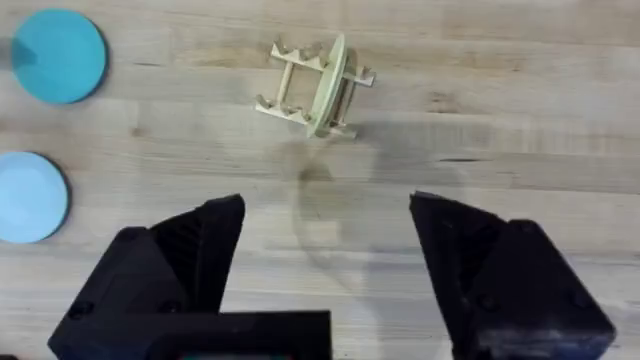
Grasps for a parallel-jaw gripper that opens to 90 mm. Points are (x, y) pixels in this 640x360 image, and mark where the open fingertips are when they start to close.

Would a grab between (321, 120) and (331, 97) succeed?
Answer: No

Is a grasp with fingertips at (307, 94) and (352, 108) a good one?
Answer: Yes

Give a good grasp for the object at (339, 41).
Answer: [[319, 83], [349, 92]]

